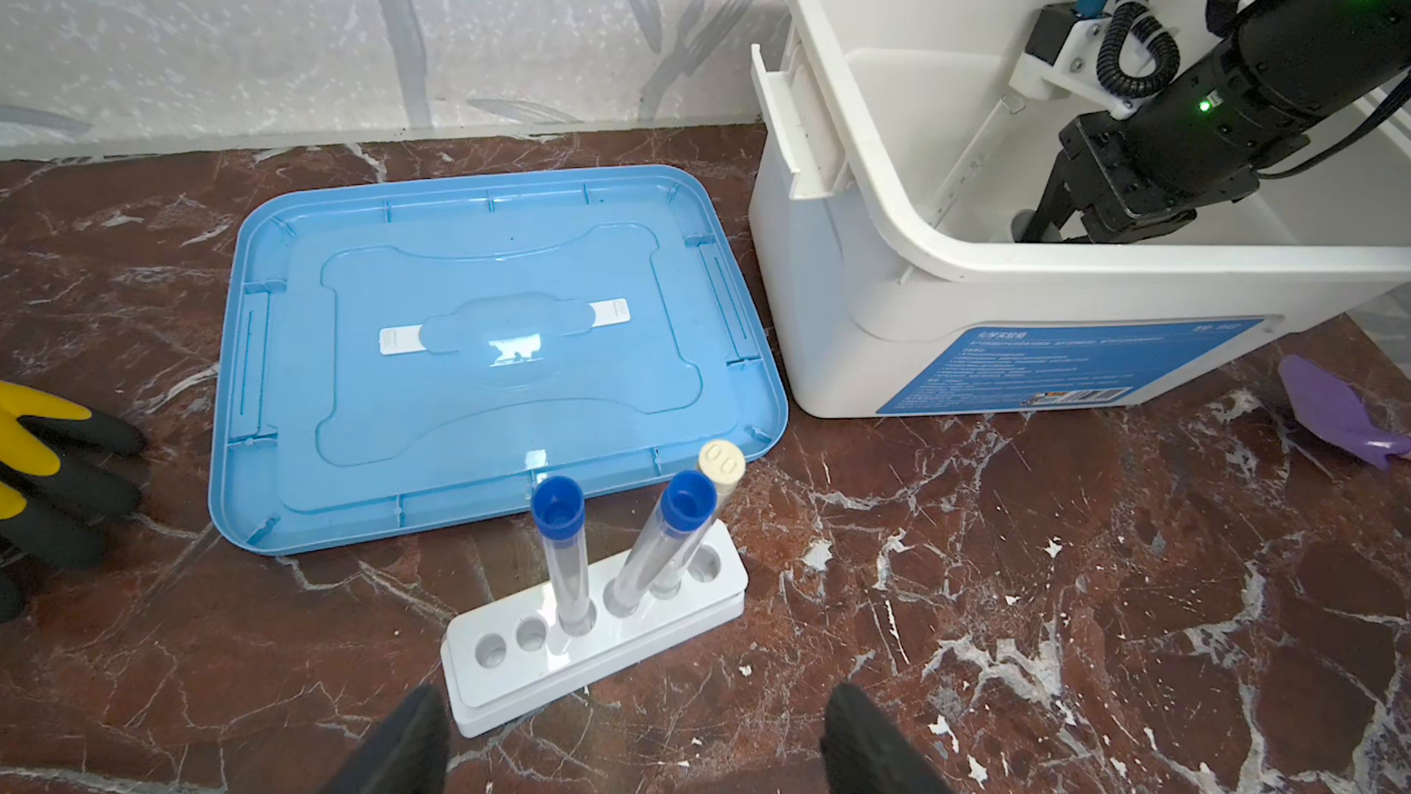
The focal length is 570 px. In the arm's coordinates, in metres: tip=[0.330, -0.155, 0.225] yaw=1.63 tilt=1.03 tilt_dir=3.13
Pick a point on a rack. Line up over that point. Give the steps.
Rack: at (591, 653)
Where the gripper would land: (578, 757)
Offset right in the picture ~ 0.002 m
Offset up in the picture ~ 0.036 m
Picture right, in the arm's axes = (cos(yaw), sin(yaw)) = (cos(1.63), sin(1.63)) = (-0.059, 0.998)
Picture up, in the arm's axes = (-sin(yaw), cos(yaw)) = (-0.998, -0.059)
Move = offset right * picture right + offset up * picture up = 0.002 * (-0.059, 0.998) + 0.036 * (-0.998, -0.059) = (-0.036, 0.000) m
Goal = tip + move = (0.330, -0.155) + (-0.036, 0.000) = (0.294, -0.155) m
Length of the move = sqrt((-0.036)**2 + 0.000**2) = 0.036 m
Lined up before moving (within 0.02 m)? 0.036 >= 0.02, so no
